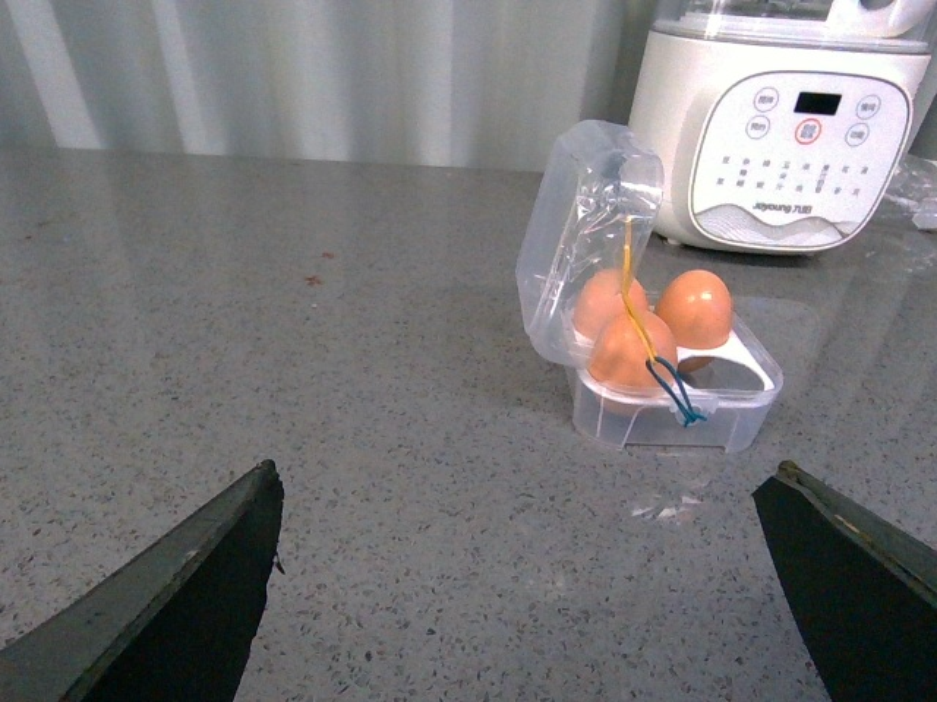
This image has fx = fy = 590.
What distance separates the egg near 600,303 from the camera (centimetres)? Just the number. 27.2
The egg near 600,303: left or right of the hand? right
